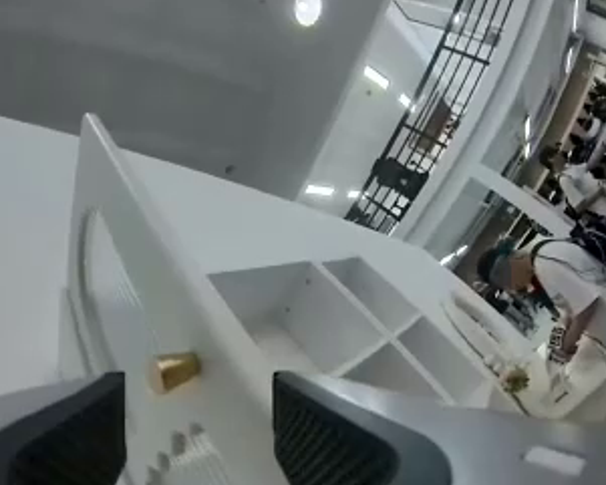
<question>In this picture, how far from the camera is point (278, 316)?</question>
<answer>Approximately 1.00 m.</answer>
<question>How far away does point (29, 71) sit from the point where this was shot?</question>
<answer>Around 2.56 m.</answer>
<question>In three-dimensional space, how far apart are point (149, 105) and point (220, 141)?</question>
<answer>My estimate is 1.54 m.</answer>
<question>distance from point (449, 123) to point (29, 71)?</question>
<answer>Approximately 6.23 m.</answer>
